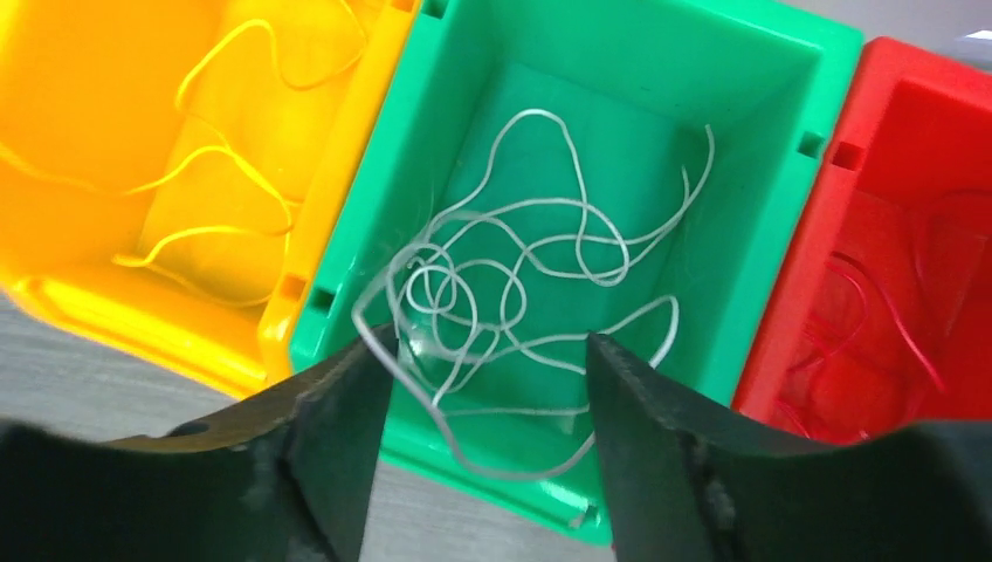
Distance between end-effector fingertips and the orange bin at (173,190)?
1. 9.9 cm
2. 16.7 cm
2.
State whether the green bin at (649,69) appears left or right of the gripper.
1. right
2. left
1.
I need to center on the red bin at (869,360). Shift left or right?
1. right
2. left
1.
If the gripper moves 5 cm in the direction it points, is it still short of the green bin at (649,69), or not?
1. No
2. Yes
2.
What is the remaining forward travel for the fingers to reach the red bin at (869,360)?
1. 1.3 cm
2. 2.7 cm
2.
